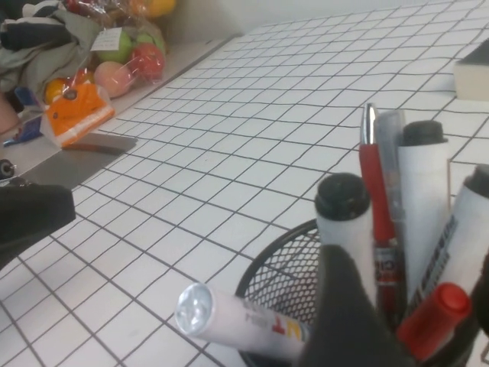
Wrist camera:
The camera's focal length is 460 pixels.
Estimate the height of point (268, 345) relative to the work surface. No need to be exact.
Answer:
around 11 centimeters
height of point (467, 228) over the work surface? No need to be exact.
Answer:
around 13 centimeters
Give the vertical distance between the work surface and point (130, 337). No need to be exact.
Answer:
around 0 centimeters
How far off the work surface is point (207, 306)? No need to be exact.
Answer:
around 14 centimeters
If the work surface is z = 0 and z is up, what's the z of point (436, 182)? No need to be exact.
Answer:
around 13 centimeters
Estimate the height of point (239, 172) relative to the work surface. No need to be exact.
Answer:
around 0 centimeters
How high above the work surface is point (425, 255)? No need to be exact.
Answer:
around 10 centimeters
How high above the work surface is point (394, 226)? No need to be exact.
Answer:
around 10 centimeters
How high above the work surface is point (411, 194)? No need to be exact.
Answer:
around 12 centimeters
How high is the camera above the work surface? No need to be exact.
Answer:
around 22 centimeters
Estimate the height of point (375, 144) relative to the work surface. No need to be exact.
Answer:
around 13 centimeters
